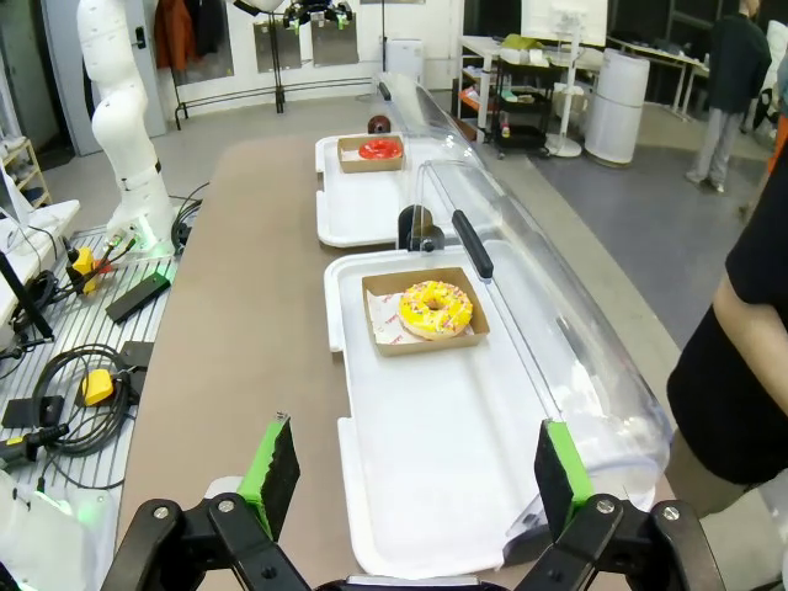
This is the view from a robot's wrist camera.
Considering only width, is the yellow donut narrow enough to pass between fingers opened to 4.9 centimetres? no
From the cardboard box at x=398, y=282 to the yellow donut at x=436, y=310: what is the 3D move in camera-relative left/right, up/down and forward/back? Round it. 5 centimetres right / 4 centimetres down / 5 centimetres back
